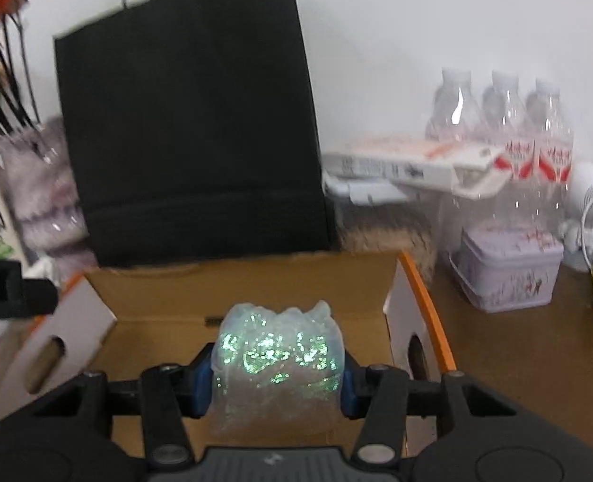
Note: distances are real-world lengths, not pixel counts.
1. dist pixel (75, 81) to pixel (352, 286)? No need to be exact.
334 millimetres
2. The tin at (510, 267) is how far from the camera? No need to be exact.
284 millimetres
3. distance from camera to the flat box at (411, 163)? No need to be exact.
265 millimetres
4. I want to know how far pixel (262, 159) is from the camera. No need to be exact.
287 millimetres
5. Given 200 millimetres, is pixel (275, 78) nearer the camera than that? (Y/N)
N
